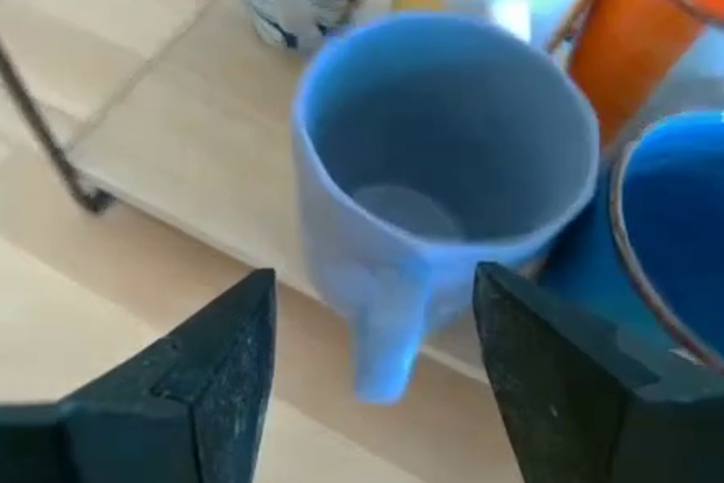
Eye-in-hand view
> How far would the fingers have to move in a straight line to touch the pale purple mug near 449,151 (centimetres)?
10.2 centimetres
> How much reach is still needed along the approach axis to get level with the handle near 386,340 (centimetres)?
2.2 centimetres
